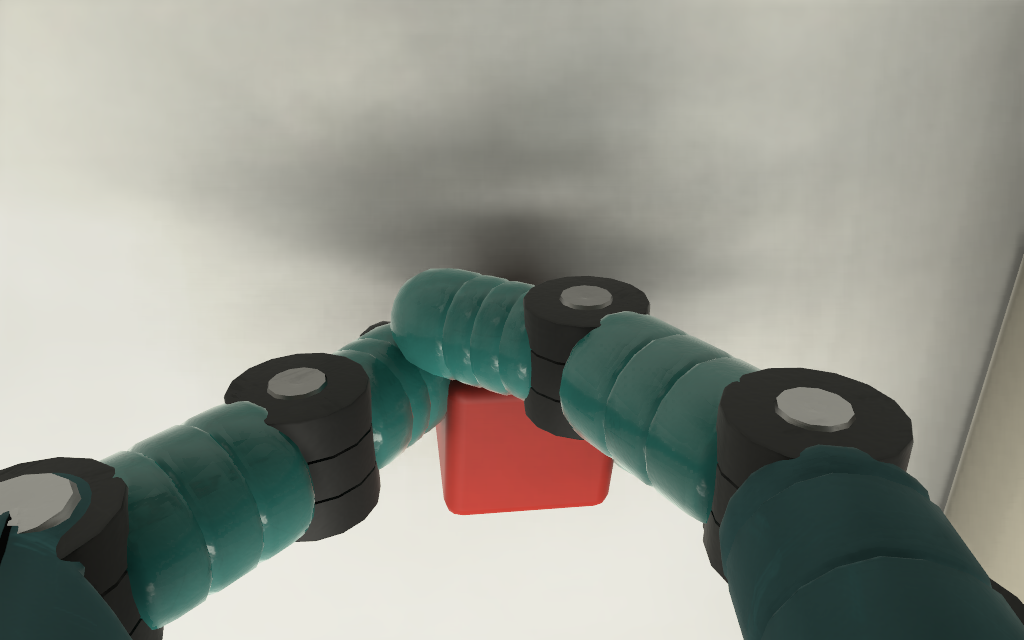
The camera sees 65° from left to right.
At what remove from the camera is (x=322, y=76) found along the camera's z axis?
12.6cm

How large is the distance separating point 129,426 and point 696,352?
0.392 ft

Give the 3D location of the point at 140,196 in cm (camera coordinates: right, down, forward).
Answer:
(-6.2, -2.1, 13.4)

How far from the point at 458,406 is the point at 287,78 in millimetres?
58

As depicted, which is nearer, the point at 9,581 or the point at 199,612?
the point at 9,581

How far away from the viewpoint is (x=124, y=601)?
0.08 metres

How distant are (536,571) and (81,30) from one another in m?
0.14

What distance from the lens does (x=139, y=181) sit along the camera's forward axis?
0.435ft

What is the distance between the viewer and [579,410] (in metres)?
0.09

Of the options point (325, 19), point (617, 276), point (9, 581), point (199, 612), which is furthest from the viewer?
point (199, 612)

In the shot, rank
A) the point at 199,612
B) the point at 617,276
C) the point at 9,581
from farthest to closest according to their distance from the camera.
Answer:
the point at 199,612 > the point at 617,276 > the point at 9,581

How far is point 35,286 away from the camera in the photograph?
0.14m

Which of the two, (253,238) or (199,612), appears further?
(199,612)

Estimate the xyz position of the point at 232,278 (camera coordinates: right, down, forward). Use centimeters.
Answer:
(-5.0, -0.7, 14.3)

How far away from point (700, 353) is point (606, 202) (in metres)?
0.06

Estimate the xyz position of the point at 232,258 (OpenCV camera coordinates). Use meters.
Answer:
(-0.049, -0.011, 0.141)

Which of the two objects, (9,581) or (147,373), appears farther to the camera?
(147,373)

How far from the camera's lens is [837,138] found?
13.9cm

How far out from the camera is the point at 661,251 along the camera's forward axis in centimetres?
14.8

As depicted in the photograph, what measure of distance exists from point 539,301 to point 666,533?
10.4 centimetres

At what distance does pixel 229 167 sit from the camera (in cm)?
13.3

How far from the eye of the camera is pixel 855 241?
150 millimetres

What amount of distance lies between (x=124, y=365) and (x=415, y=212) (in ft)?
0.21
